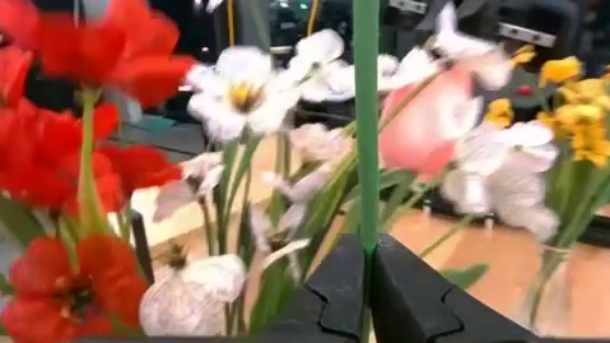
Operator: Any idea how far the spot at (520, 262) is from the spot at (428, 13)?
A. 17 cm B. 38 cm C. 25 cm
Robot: B.
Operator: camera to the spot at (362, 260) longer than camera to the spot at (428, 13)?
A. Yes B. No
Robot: B.
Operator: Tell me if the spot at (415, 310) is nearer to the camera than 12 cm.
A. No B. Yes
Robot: B.
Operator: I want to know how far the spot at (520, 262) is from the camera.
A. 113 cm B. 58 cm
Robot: B.
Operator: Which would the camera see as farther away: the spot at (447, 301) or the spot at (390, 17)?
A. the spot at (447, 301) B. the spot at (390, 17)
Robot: B.
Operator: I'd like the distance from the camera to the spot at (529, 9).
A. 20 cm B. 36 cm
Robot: B.
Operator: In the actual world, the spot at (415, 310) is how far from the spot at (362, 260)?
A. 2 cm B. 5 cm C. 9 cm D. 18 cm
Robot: A.
